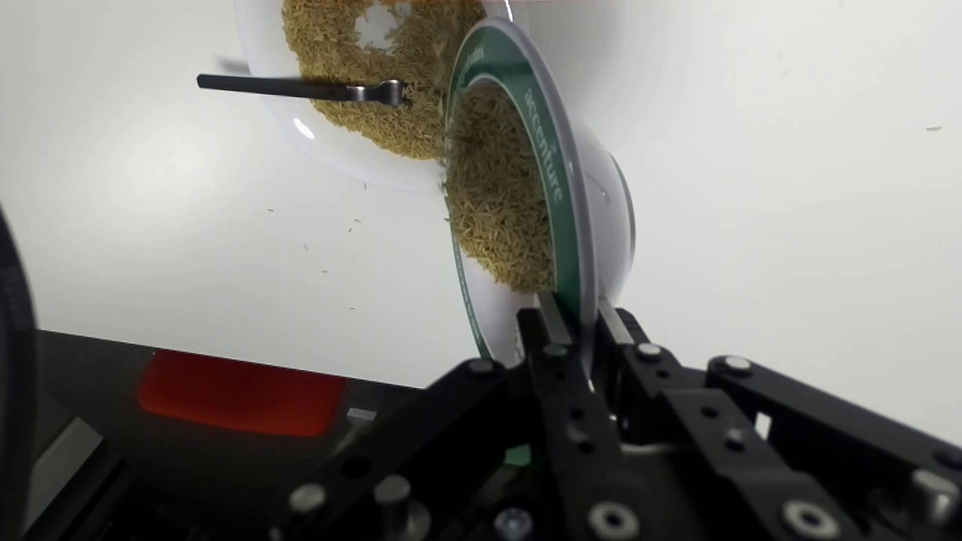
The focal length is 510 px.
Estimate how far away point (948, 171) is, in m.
0.349
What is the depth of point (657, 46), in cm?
34.2
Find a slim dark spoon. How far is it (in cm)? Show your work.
Pixel: (279, 86)
Edge pixels: (199, 87), (403, 93)
Size in the image = sqrt((403 - 199)^2 + (93 - 87)^2) = 204 px
True size: about 15.8 cm
Distance = focal length * true size / size in the image = 510 * 15.8 / 204 = 39.5 cm
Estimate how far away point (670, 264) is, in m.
0.467
